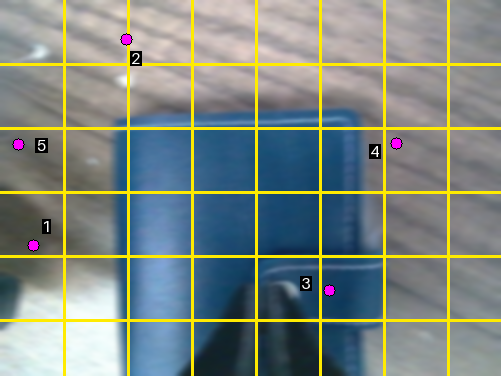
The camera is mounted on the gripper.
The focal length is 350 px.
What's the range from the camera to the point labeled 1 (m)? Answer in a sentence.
The point labeled 1 lies at roughly 0.126 m from the camera.
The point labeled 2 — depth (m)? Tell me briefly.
The camera depth at the point labeled 2 is 0.118 m.
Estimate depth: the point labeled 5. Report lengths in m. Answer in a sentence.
The range from the camera to the point labeled 5 is 0.124 m.
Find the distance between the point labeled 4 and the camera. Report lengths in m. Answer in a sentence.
From the look of it, the point labeled 4 is 0.112 m from the camera.
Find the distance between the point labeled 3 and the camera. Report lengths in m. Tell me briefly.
The point labeled 3 sits 0.097 m from the camera.
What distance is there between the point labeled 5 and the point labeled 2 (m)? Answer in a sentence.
The actual distance between the point labeled 5 and the point labeled 2 is close to 0.054 m.
